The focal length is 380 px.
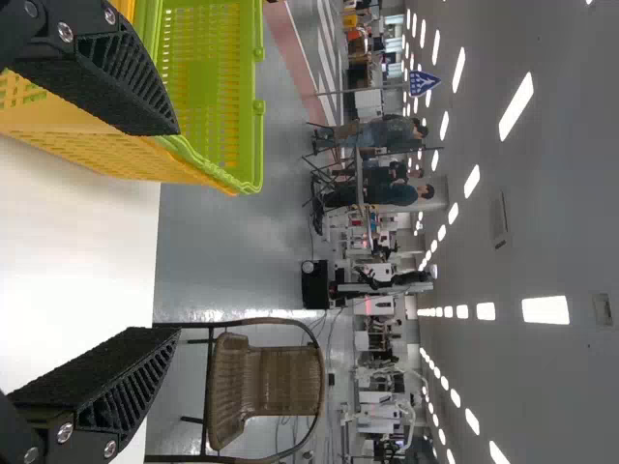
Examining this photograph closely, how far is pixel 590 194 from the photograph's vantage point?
3140mm

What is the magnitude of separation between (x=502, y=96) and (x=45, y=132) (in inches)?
218.18

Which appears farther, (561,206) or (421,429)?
(421,429)

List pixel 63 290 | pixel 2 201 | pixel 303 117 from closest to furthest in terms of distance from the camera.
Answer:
pixel 2 201, pixel 63 290, pixel 303 117

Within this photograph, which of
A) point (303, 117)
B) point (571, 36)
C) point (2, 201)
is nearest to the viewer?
point (2, 201)

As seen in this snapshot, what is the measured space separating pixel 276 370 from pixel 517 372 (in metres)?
4.268

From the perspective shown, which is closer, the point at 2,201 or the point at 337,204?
the point at 2,201

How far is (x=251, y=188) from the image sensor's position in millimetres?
502

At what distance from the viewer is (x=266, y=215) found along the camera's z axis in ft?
11.511

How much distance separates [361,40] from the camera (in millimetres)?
7566

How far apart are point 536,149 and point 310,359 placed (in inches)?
142.18

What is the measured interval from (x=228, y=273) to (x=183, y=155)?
2.320m

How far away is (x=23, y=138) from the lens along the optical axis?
402mm

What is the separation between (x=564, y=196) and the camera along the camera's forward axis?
3566mm

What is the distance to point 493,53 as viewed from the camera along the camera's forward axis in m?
5.144

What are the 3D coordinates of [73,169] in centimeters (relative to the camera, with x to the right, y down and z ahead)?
(-30.8, -7.7, 48.5)

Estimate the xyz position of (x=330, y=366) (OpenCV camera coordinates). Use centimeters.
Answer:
(25.9, 215.7, 596.9)

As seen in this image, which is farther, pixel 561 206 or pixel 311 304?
pixel 311 304

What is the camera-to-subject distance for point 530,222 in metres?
4.303

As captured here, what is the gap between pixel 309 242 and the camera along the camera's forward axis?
5.182 metres

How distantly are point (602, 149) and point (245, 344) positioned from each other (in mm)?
3075

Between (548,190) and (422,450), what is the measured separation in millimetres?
6300

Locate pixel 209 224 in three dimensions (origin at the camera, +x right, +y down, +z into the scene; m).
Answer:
(-0.650, -0.031, 2.376)
